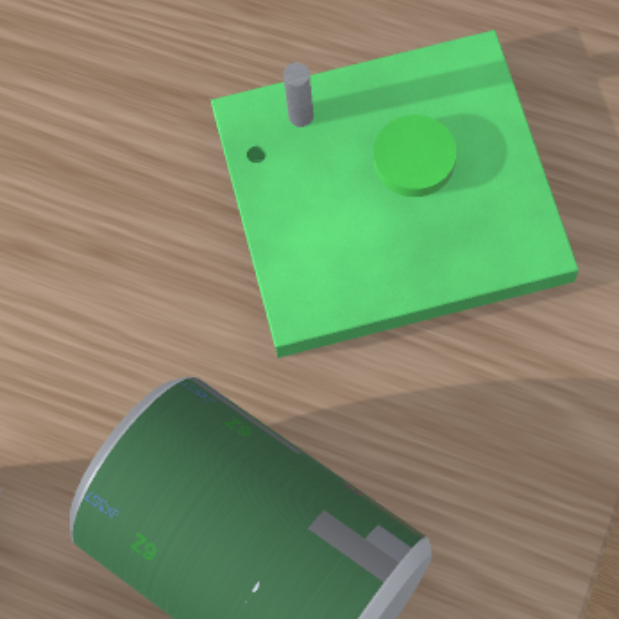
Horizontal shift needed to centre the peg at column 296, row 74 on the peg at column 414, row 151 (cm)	5.1 cm
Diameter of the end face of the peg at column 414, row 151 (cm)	3.3 cm
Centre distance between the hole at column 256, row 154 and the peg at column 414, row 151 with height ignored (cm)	6.5 cm
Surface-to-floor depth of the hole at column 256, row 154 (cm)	1.1 cm
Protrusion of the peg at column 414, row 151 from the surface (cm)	0.7 cm
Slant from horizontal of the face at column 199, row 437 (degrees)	24°
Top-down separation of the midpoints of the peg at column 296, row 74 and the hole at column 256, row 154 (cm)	2.5 cm
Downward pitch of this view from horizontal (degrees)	69°
